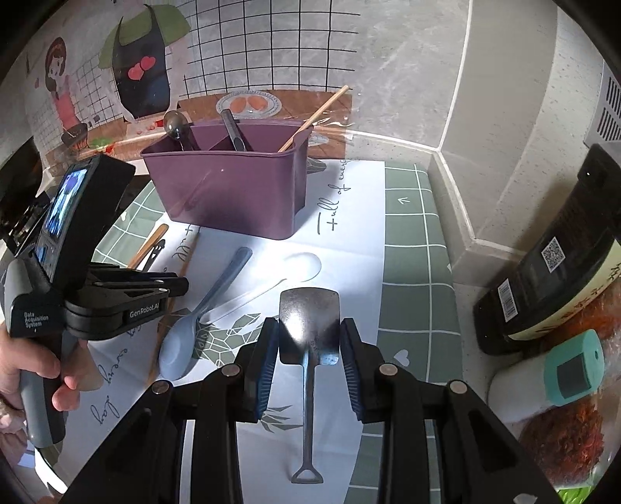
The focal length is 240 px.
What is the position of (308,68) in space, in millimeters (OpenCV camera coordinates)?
(-2, -279, 258)

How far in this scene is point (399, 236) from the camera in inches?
10.14

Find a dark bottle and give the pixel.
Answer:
(551,271)

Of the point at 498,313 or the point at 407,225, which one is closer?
the point at 498,313

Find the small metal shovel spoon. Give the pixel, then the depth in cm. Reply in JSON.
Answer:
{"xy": [309, 310], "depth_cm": 12.1}

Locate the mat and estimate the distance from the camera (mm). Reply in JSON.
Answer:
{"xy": [411, 240], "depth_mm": 249}

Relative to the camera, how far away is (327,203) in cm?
30.3

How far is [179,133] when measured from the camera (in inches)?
9.40

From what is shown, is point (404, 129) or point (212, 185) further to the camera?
point (404, 129)

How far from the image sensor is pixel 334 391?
17.3cm

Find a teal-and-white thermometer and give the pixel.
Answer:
[555,372]

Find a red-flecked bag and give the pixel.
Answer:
[563, 438]

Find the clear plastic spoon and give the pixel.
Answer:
(295, 268)

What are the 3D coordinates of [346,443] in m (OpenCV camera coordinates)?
(0.028, 0.140, 0.145)

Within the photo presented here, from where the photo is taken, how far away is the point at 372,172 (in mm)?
330

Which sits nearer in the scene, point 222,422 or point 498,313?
point 222,422

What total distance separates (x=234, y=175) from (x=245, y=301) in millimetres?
120

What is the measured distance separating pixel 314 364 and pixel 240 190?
175 mm

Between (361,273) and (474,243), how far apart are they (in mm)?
124

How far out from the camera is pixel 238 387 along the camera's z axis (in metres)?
0.07

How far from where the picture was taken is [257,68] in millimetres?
265

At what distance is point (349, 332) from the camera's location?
0.10 metres

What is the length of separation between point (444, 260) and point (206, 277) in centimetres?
25.2
